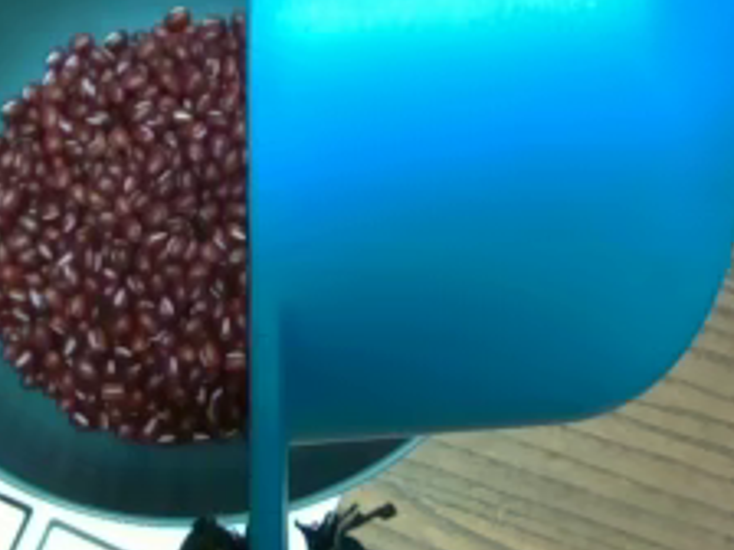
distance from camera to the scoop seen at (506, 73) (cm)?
approx. 9cm
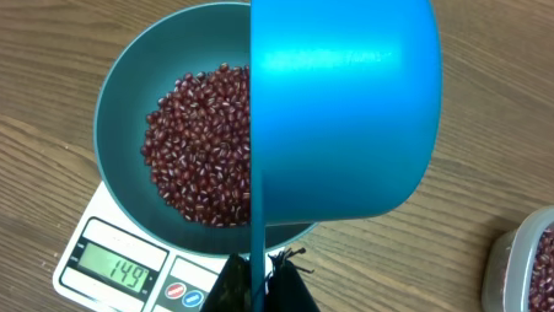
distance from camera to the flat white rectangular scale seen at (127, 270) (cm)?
approx. 31cm
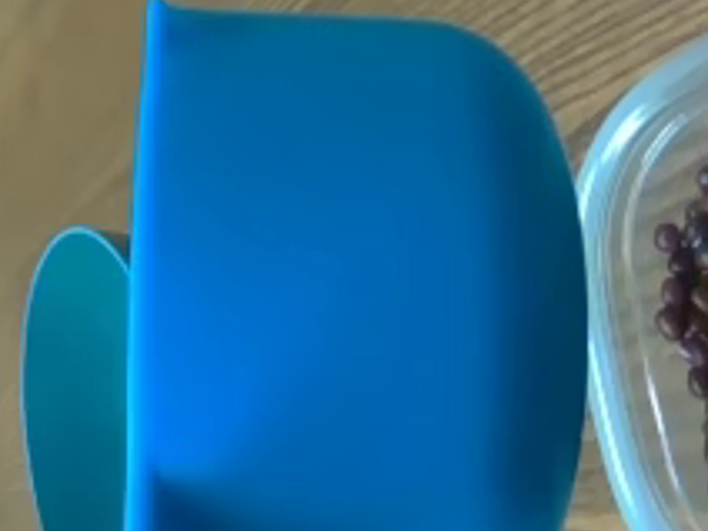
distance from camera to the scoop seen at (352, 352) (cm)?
approx. 9cm
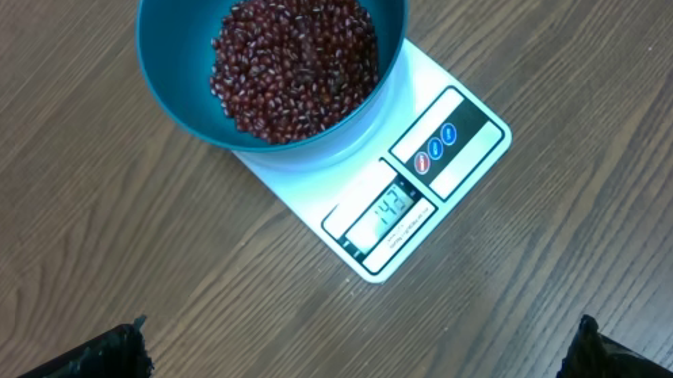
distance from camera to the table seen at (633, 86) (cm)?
approx. 31cm
